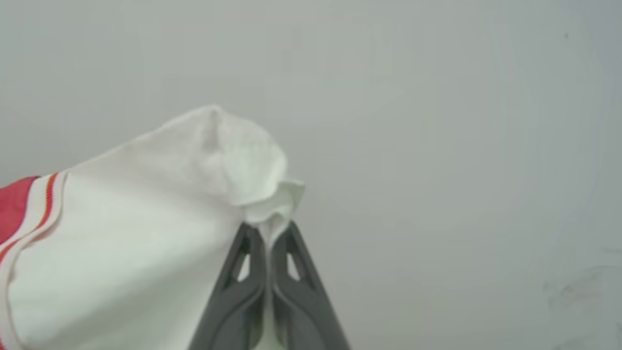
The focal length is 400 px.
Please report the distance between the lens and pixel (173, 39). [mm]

around 390 millimetres

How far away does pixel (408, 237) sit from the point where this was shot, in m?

around 0.468 metres

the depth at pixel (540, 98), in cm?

around 42.2 centimetres

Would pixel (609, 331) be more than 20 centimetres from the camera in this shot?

yes

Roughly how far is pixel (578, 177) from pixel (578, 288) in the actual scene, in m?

around 0.147 metres

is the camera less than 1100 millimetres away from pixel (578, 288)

yes

